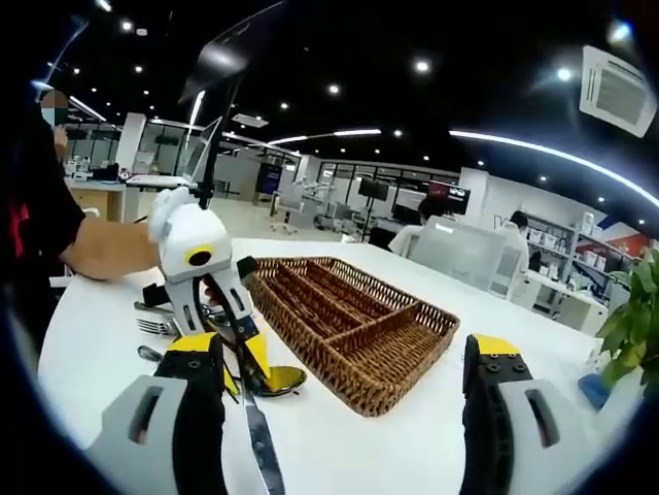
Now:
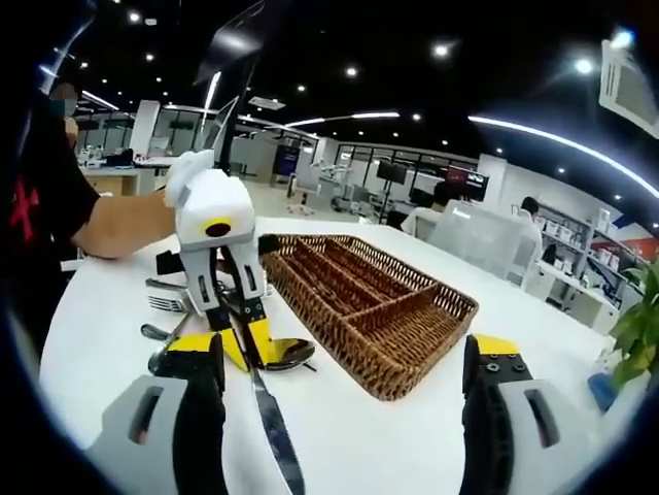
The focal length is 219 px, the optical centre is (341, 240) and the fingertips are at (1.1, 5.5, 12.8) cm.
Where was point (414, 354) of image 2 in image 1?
[396, 371]
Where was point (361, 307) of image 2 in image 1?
[343, 329]
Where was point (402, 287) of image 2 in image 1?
[382, 307]
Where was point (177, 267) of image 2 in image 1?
[163, 299]
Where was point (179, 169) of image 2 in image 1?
[159, 205]
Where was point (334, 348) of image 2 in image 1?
[317, 368]
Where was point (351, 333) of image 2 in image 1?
[333, 355]
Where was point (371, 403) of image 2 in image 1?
[355, 420]
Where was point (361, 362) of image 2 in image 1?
[344, 381]
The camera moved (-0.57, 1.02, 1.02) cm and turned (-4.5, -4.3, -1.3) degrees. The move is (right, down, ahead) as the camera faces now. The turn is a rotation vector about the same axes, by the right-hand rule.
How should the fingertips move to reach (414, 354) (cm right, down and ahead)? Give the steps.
Match in image 1: (396, 371)
Lens distortion: too large to triangulate
Depth ≈ 24.1 cm
Right of the camera ≈ 9.4 cm
Down from the camera ≈ 14.6 cm
From the fingertips = (right, down, depth) - fingertips = (9.4, 14.6, 24.1) - (1.1, 5.5, 12.8) = (8.3, 9.1, 11.3) cm
Between the fingers? no
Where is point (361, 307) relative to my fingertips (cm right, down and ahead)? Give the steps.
Match in image 1: (343, 329)
Lens distortion: small
Without the rotation = (343, 329) rotated by (4.5, 4.3, 1.3) degrees = (357, 310)
Disparity in x = 357 - 361 = -4 px, too small to triangulate
Depth ≈ 30.2 cm
Right of the camera ≈ 3.0 cm
Down from the camera ≈ 9.7 cm
From the fingertips = (right, down, depth) - fingertips = (3.0, 9.7, 30.2) - (1.1, 5.5, 12.8) = (1.9, 4.2, 17.4) cm
Between the fingers? no
